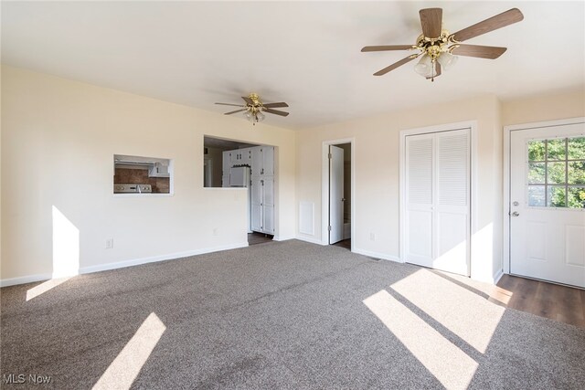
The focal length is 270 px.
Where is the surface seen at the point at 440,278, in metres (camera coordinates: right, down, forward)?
(1.95, 1.10, 3.56)

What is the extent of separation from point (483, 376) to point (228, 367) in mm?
1621

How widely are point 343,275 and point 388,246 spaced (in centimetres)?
127

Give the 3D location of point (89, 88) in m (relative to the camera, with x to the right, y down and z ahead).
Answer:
(-2.66, -1.40, 3.52)

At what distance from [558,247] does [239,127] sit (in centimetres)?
512

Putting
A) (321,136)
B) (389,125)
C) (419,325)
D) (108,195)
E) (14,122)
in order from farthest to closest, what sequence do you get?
(321,136), (389,125), (108,195), (14,122), (419,325)

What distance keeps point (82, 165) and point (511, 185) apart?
19.1ft

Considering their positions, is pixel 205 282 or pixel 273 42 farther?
pixel 205 282

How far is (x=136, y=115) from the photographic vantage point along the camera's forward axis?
390 centimetres

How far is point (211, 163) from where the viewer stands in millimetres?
8164

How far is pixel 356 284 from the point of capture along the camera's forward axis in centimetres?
328

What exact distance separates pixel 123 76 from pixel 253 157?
3.47 m

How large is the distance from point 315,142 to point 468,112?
109 inches

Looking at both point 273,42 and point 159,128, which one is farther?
point 159,128

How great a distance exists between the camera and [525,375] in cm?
171

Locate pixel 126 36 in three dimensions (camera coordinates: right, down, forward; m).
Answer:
(-1.45, -1.38, 2.35)

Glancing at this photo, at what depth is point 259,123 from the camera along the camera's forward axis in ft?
17.9

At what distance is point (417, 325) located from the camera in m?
2.32

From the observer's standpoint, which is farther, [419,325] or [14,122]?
[14,122]

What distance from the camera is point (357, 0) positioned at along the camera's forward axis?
187 cm

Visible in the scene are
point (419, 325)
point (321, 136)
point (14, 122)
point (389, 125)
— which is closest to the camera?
point (419, 325)

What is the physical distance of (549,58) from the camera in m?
2.60

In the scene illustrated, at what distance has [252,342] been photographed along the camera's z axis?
2039 mm
